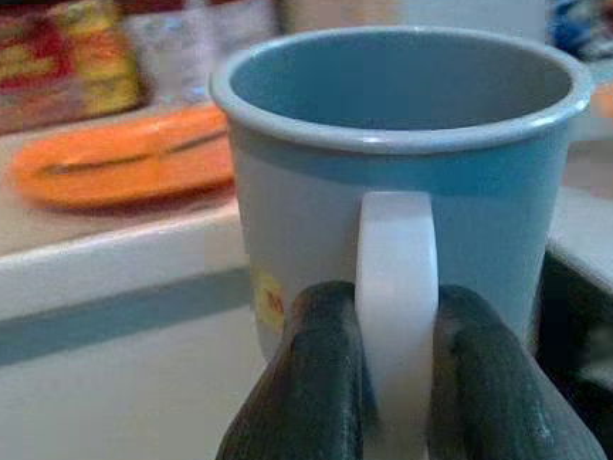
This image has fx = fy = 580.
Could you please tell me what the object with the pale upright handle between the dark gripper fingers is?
It is a mug.
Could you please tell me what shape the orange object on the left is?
It is long and narrow with a rounded end.
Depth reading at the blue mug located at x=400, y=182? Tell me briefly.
The depth of the blue mug located at x=400, y=182 is 9.9 centimeters.
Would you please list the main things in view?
A grey-blue mug, dark gripper fingers, a long orange object, blurry red and yellow packaging, and pale surfaces.
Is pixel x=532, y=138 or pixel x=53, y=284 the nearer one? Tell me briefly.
Between pixel x=532, y=138 and pixel x=53, y=284, the one closer to the camera is pixel x=532, y=138.
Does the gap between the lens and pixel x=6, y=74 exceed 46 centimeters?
Yes.
